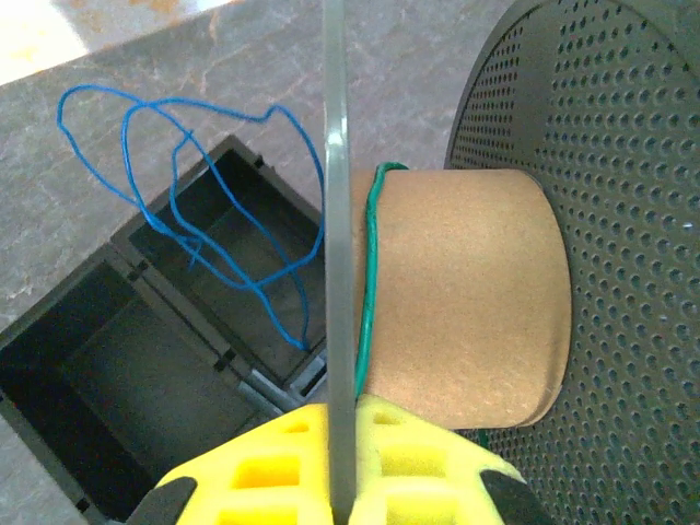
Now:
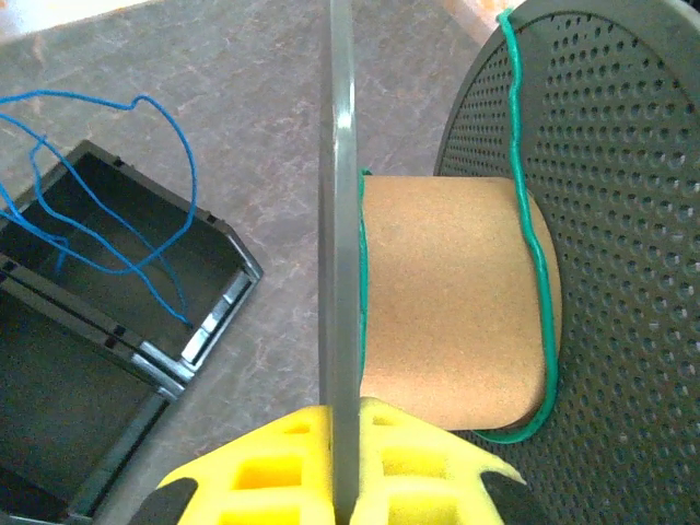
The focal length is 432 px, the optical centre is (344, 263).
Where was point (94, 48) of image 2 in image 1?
[264, 24]
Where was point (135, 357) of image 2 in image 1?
[241, 384]
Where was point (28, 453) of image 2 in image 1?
[146, 438]
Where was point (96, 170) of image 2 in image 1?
[237, 169]
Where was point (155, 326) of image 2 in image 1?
[275, 337]
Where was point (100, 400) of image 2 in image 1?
[211, 404]
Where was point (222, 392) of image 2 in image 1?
hidden
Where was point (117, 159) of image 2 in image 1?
[259, 158]
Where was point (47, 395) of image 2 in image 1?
[168, 386]
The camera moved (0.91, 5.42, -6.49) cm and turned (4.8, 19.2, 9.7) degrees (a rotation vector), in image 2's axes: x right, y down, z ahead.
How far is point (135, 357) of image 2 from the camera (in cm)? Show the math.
In image 1: (241, 384)
Lens distortion: small
Without the rotation = (241, 384) rotated by (-4.8, -19.2, -9.7) degrees = (93, 478)
Disparity in y = 478 − 357 = 121 px
Pixels from centre = 478 − 263 = 215 px
Depth = (focal length × move down − pixels from centre × move ahead) / disparity = (432 × 5.42 − 215 × (-6.49)) / 121 = (2341.44 − (-1395.35)) / 121 = 3736.79 / 121 = 30.9 cm
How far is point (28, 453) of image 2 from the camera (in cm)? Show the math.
In image 1: (146, 438)
Lens distortion: small
Without the rotation = (146, 438) rotated by (-4.8, -19.2, -9.7) degrees = (-36, 588)
Disparity in y = 588 − 453 = 135 px
Pixels from centre = 588 − 263 = 325 px
Depth = (focal length × move down − pixels from centre × move ahead) / disparity = (432 × 5.42 − 325 × (-6.49)) / 135 = (2341.44 − (-2109.25)) / 135 = 4450.69 / 135 = 33.0 cm
